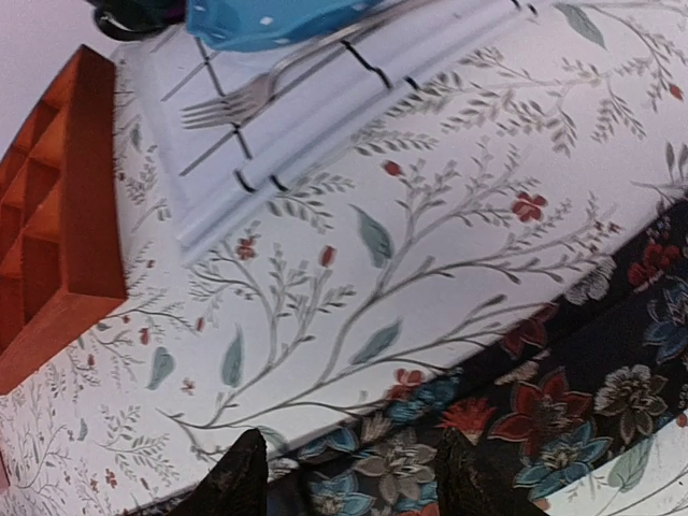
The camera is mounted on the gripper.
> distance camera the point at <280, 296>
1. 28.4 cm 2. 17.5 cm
2. 17.5 cm
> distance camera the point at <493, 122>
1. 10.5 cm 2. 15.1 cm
2. 15.1 cm
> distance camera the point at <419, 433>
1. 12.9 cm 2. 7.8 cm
1. 12.9 cm
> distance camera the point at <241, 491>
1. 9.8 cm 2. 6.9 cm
2. 6.9 cm
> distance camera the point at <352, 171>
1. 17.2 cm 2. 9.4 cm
1. 17.2 cm
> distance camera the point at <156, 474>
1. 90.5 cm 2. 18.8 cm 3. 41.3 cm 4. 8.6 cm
2. 18.8 cm
